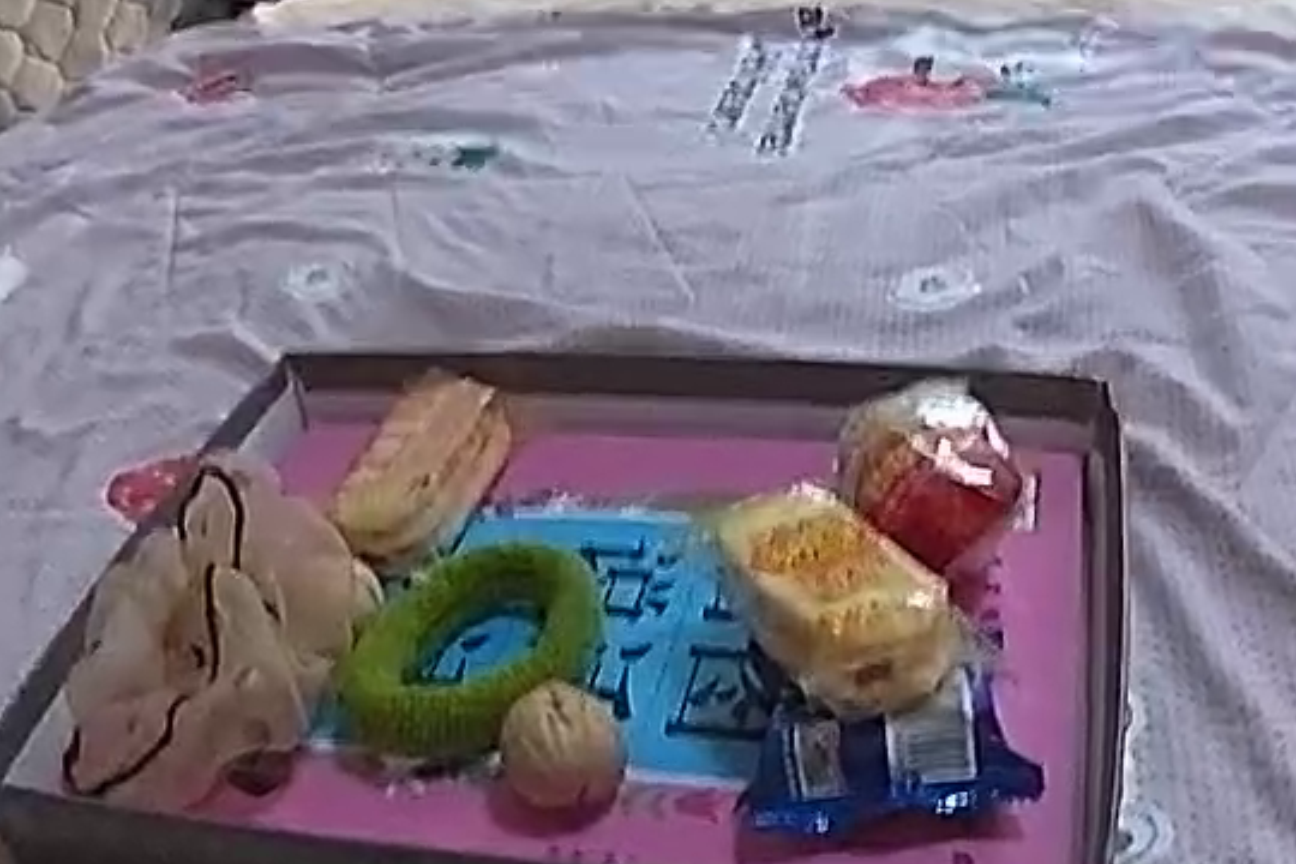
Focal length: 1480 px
<question>Quick check: is the small snack near <855, 620> narrow enough for fingers that open to 10cm?</question>
<answer>yes</answer>
<question>vertically in the picture, does the red-orange snack near <922, 459> go down or up to reach the small snack near <855, 620>?</question>
<answer>down</answer>
<question>Picture the camera frozen in place: which way must the small snack near <855, 620> move to reach the horizontal centre of the image?</question>
<answer>left</answer>
<question>which way would the red-orange snack near <922, 459> have to go, left or right, to be in the middle of the frame horizontally?</question>
<answer>left</answer>
